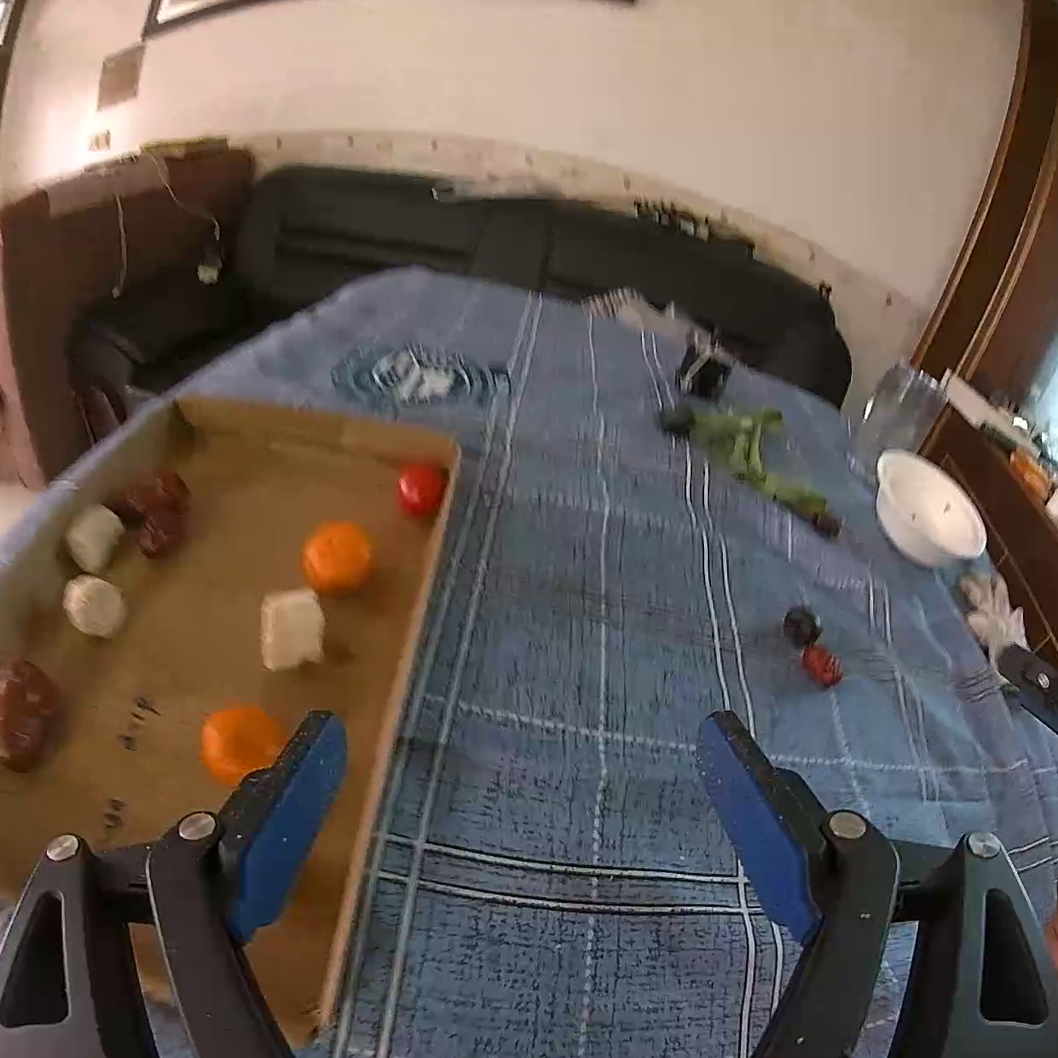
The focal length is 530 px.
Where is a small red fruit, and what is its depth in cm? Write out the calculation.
Position in the image: (423, 482)
Opposite edges: (422, 464), (422, 517)
Apparent size = 517 − 464 = 53 px
Actual size ≈ 3.0 cm
Depth = focal length × actual size ÷ apparent size = 530 × 3.0 ÷ 53 = 30.0 cm
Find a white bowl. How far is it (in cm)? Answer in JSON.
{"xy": [930, 517], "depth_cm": 44.5}
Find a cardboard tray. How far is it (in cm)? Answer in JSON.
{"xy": [267, 475], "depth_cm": 29.0}
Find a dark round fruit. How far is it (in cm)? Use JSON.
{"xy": [802, 625], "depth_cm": 29.4}
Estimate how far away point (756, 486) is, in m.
0.404
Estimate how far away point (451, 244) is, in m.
1.156
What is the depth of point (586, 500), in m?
0.342
